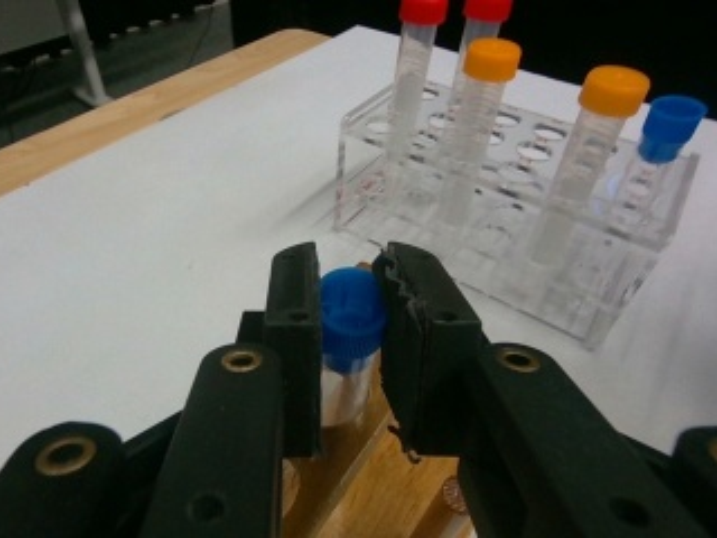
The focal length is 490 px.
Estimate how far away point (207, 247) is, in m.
0.29
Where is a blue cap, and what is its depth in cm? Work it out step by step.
Position in the image: (675, 115)
Edge pixels: (648, 115), (686, 139)
Size in pixels = √((686 - 648)² + (139 - 115)²) = 45 px
Physical size ≈ 1.5 cm
Depth = focal length · physical size / size in pixels = 490 · 1.5 / 45 = 16.3 cm
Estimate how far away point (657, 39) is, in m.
0.71
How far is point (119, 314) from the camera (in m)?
0.25
